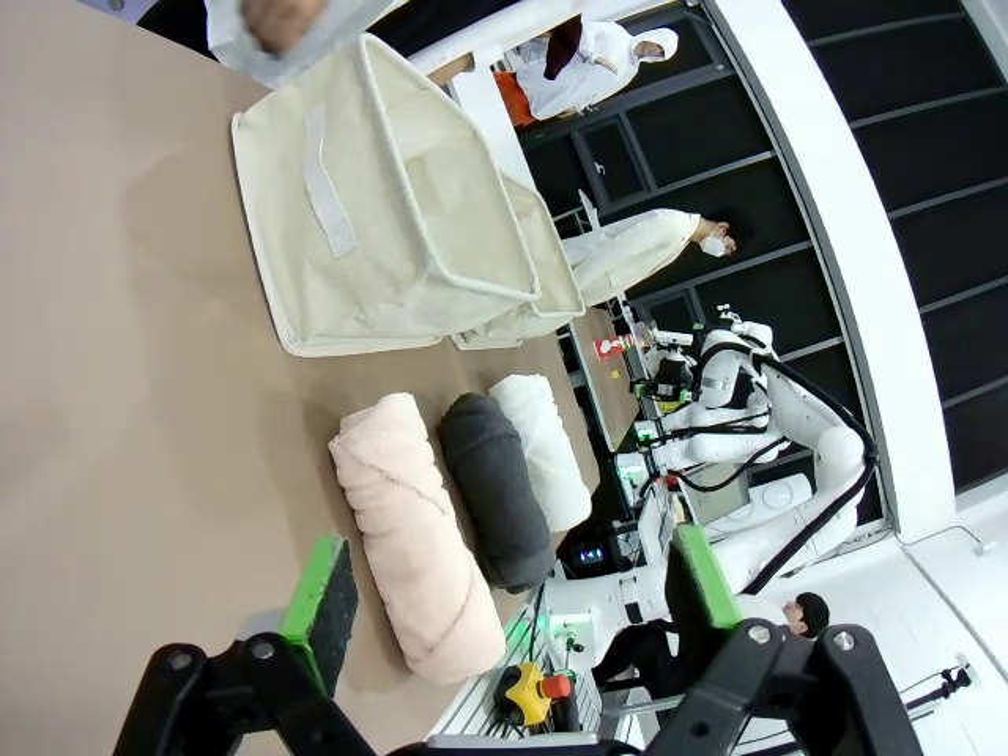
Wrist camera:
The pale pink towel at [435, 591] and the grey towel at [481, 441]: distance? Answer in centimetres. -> 19.6 centimeters
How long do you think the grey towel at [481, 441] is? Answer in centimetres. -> 20.7 centimeters
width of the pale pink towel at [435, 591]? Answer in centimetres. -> 6.8 centimeters
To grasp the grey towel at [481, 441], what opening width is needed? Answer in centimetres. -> 6.7 centimeters
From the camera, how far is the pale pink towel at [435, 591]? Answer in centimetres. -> 38.0 centimeters
